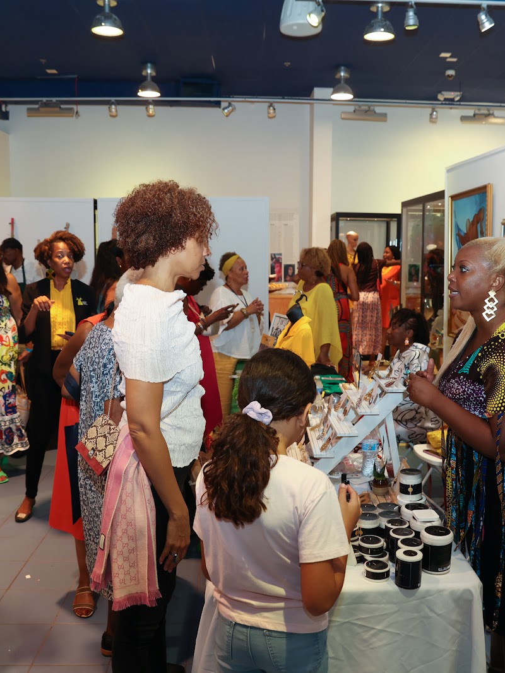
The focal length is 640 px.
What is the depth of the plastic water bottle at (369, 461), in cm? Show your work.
Edges: (370, 438), (364, 476)
Actual span ≈ 16.5 cm
Apparent span = √((370 − 364)² + (476 − 438)²) = 38 px
Distance = focal length × actual span ÷ apparent span = 640 × 16.5 ÷ 38 = 277.9 cm
